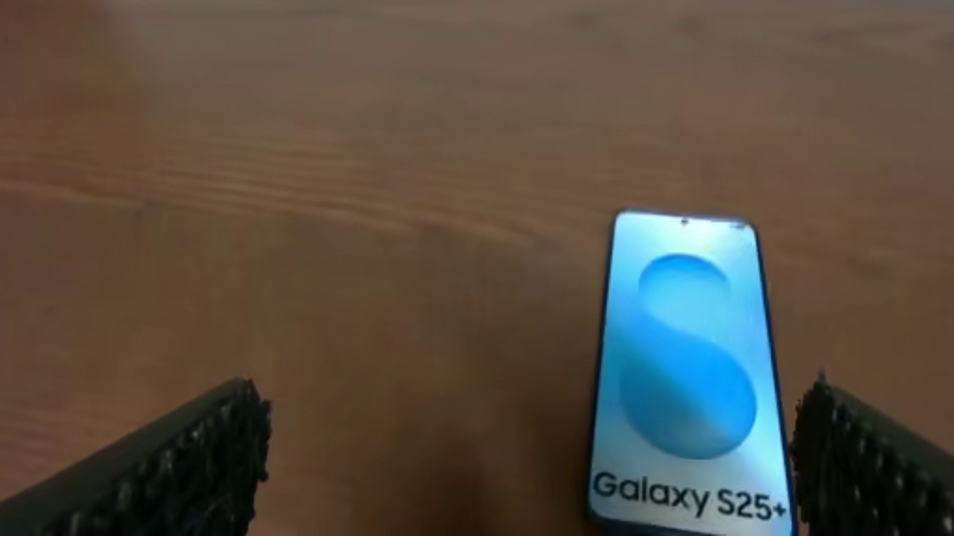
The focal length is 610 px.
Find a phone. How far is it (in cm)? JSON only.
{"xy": [687, 445], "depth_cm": 22.8}
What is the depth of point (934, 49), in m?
0.462
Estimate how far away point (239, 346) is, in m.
0.269
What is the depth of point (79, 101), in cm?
40.8
